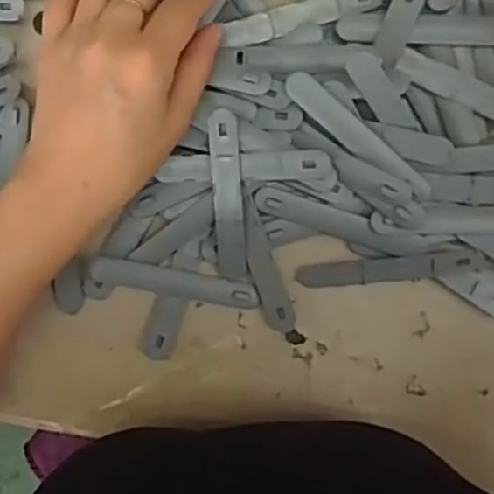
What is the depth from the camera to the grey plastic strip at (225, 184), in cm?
37.0
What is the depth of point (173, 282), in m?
0.381
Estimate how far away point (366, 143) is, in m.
0.356
